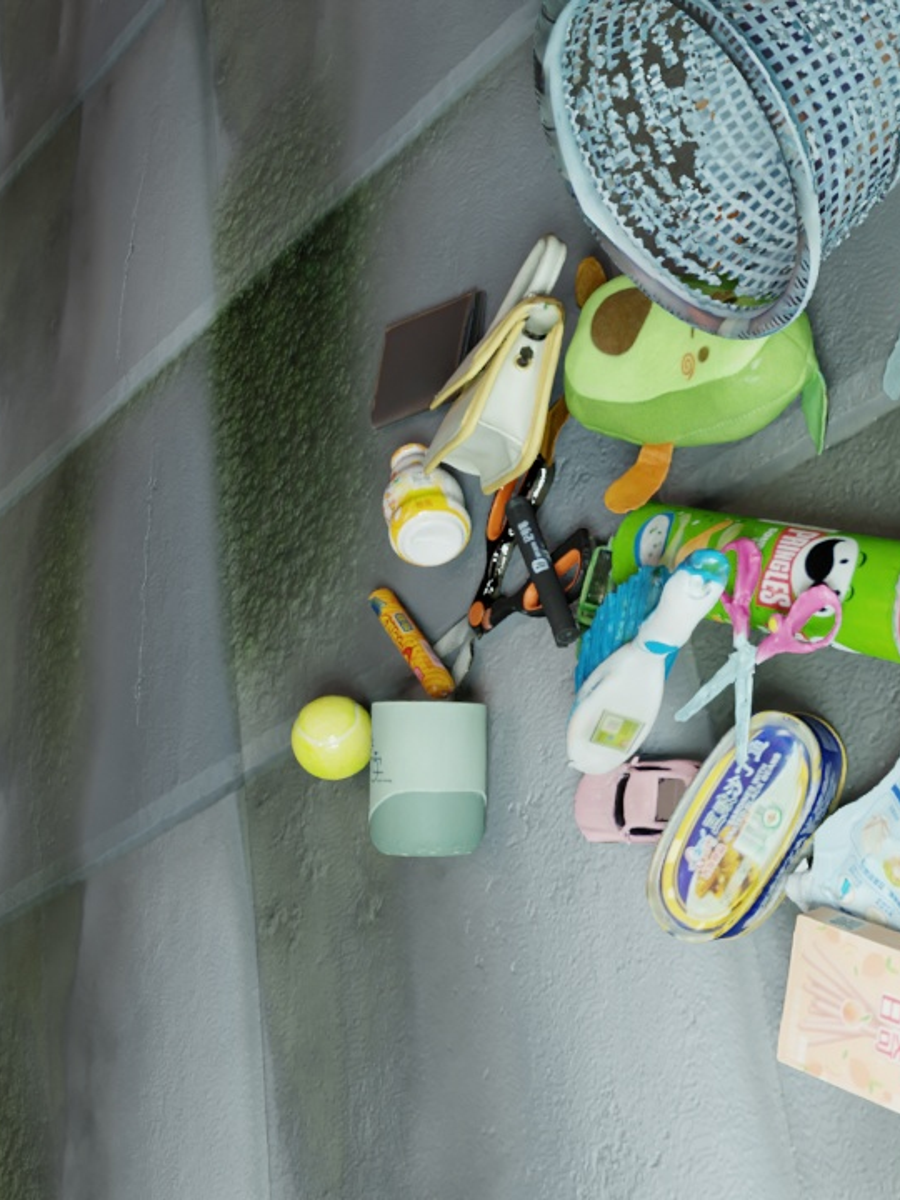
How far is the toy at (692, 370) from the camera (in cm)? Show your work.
Edge pixels: (555, 406), (827, 406)
Physical span across the view ≈ 17.8 cm
Span in the image = 827 − 555 = 272 px
Focal length ≈ 1530 px
Depth = focal length × physical span / span in the image = 1530 × 17.8 / 272 = 100.1 cm
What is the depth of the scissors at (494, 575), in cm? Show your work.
Edge pixels: (555, 465), (448, 677)
Physical span across the view ≈ 17.6 cm
Span in the image = √((555 − 448)² + (677 − 465)²) = 237 px
Depth = focal length × physical span / span in the image = 1530 × 17.6 / 237 = 113.6 cm
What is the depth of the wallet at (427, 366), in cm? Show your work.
Edge pixels: (473, 289), (372, 426)
Physical span across the view ≈ 14.0 cm
Span in the image = √((473 − 372)² + (426 − 289)²) = 170 px
Depth = focal length × physical span / span in the image = 1530 × 14.0 / 170 = 126.0 cm
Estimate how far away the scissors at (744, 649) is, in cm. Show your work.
Edge pixels: (837, 592), (736, 762)
Physical span across the view ≈ 11.2 cm
Span in the image = √((837 − 736)² + (762 − 592)²) = 198 px
Depth = focal length × physical span / span in the image = 1530 × 11.2 / 198 = 86.5 cm
